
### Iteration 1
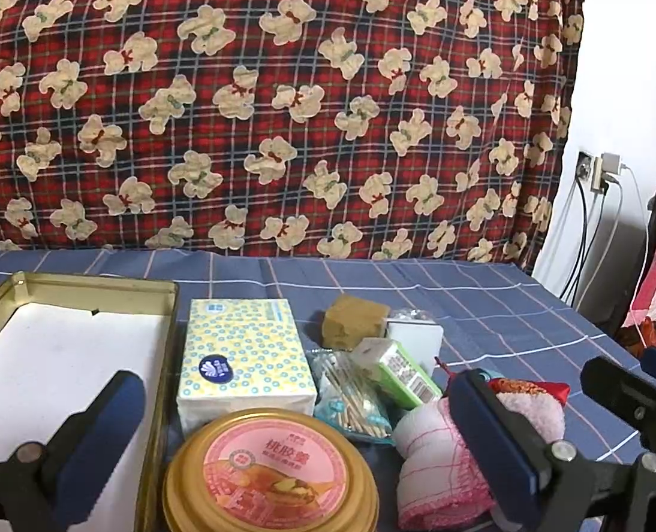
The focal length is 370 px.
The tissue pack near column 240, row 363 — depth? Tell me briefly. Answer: Roughly 24.3 centimetres.
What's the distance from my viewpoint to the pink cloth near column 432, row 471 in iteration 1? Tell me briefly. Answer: Maybe 19.5 centimetres.

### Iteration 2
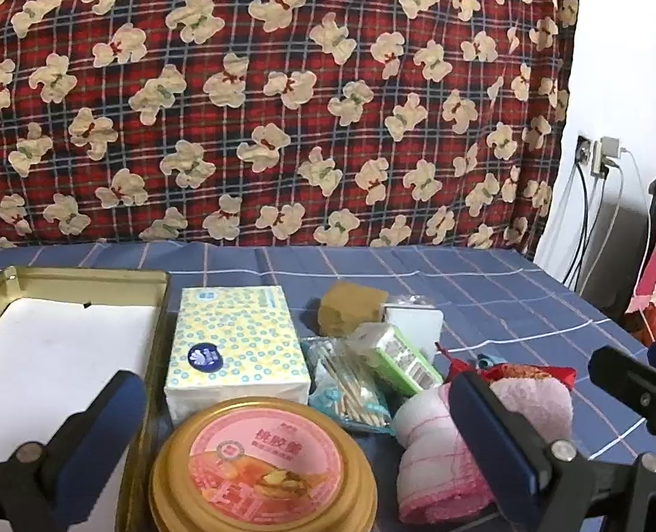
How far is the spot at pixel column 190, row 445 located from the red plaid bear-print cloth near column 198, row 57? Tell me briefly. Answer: My estimate is 45.1 centimetres.
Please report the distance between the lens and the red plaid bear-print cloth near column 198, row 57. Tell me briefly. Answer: Estimated at 40.3 centimetres.
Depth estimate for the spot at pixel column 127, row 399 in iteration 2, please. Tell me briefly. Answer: Somewhere near 8.9 centimetres.

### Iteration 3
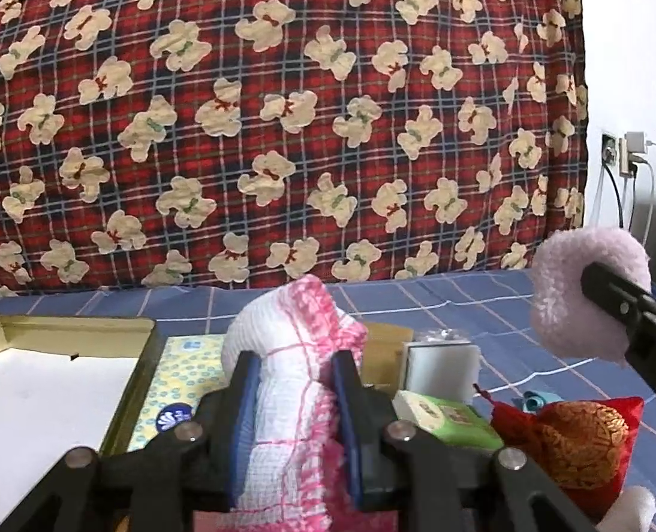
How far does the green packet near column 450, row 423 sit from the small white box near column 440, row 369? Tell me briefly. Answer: Just about 5.6 centimetres.

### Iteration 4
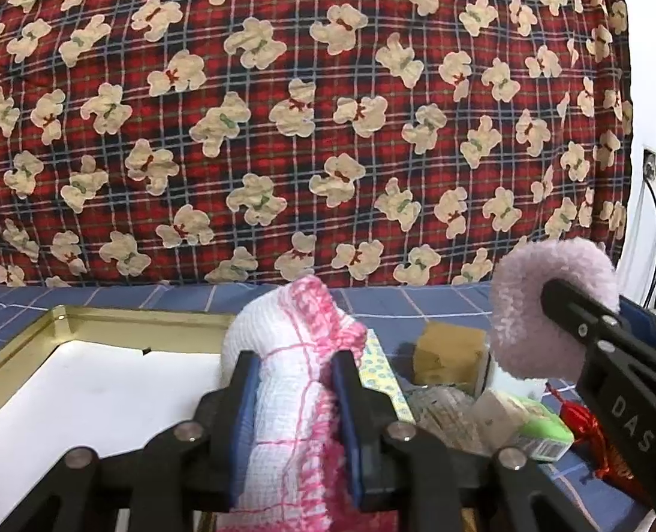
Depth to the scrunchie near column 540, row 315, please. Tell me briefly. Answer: Looks like 15.6 centimetres.
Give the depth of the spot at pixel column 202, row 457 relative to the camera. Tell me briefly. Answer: It's about 6.9 centimetres away.
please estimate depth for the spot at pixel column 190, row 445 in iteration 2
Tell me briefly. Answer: Depth: 15.9 centimetres.

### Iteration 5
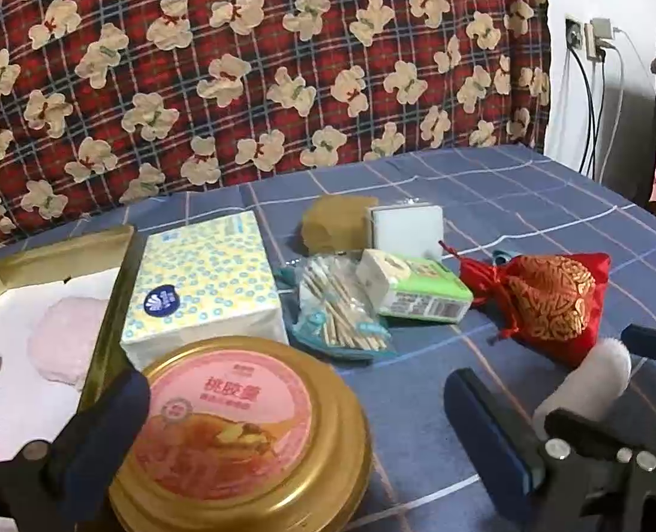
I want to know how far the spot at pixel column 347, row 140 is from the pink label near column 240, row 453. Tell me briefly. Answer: I'd say 51.3 centimetres.
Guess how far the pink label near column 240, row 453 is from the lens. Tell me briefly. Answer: 11.7 centimetres or so.
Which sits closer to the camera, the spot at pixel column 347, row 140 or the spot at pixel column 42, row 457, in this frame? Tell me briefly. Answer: That would be the spot at pixel column 42, row 457.
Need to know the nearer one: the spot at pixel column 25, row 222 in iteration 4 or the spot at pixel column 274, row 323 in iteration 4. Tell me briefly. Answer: Should be the spot at pixel column 274, row 323 in iteration 4.
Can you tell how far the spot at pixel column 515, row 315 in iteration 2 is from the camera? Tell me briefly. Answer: Estimated at 46.0 centimetres.
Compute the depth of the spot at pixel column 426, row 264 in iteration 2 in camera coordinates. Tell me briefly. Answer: Looks like 58.9 centimetres.
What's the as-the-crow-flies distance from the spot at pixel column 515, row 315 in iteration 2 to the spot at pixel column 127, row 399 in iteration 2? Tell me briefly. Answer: Roughly 49.0 centimetres.
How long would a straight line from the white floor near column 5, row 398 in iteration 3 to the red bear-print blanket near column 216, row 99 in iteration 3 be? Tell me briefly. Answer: Just about 40.6 centimetres.
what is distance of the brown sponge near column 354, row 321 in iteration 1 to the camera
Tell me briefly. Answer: Somewhere near 35.9 centimetres.
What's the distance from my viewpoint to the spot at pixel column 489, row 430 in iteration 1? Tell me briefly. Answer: Approximately 8.3 centimetres.
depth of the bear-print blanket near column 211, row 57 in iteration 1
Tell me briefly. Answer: I'd say 41.2 centimetres.
